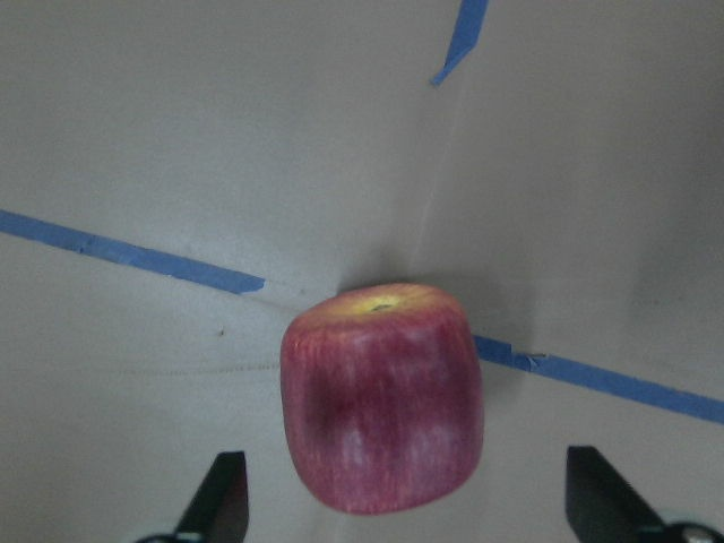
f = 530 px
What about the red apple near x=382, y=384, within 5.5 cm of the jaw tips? yes
